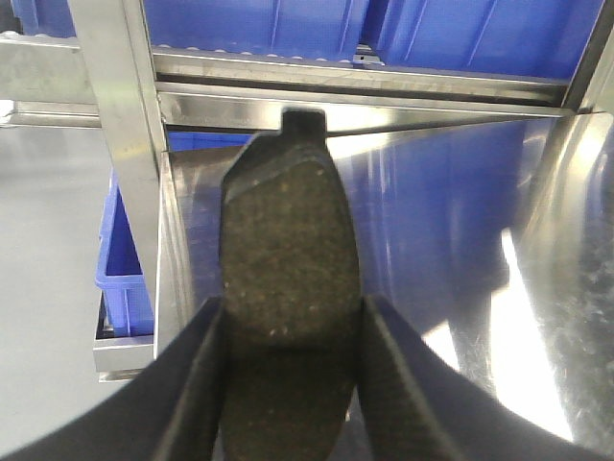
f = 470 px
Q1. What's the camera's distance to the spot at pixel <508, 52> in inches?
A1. 26.7

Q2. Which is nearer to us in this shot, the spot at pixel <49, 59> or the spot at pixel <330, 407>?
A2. spot at pixel <330, 407>

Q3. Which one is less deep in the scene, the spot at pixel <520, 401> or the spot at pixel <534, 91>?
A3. spot at pixel <520, 401>

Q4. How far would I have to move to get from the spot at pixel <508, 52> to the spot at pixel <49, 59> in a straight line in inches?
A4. 23.4

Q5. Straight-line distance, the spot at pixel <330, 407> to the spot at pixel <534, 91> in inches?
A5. 27.0

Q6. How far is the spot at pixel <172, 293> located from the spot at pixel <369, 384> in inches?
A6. 12.3

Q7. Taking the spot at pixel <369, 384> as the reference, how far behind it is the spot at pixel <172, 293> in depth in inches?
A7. 11.3

